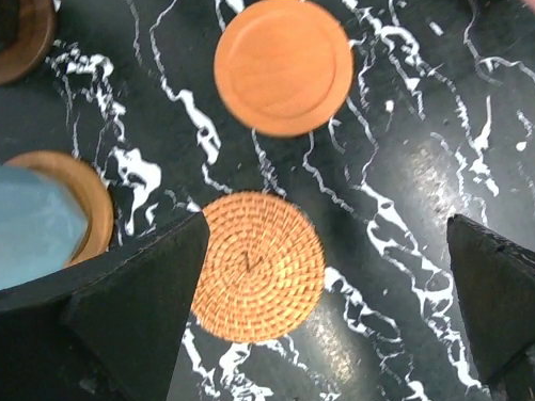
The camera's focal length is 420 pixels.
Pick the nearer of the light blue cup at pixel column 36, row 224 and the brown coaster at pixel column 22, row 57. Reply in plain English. Pretty sure it's the light blue cup.
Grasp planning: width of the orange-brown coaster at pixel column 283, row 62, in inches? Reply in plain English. 3.5 inches or so.
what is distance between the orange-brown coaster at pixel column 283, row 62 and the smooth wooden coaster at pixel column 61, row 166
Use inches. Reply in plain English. It comes to 6.4 inches.
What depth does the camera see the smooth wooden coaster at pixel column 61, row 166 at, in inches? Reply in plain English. That's 10.7 inches.
